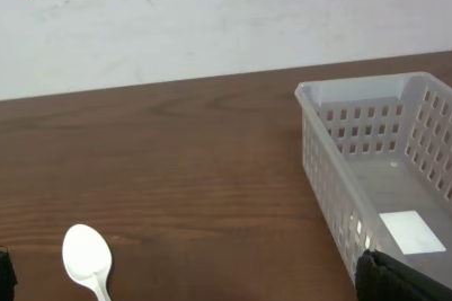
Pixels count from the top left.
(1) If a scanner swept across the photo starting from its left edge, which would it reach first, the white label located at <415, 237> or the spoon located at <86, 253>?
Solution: the spoon
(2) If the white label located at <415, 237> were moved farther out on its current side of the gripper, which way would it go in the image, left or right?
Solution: right
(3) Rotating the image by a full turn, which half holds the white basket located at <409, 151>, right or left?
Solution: right
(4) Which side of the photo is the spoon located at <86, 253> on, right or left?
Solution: left
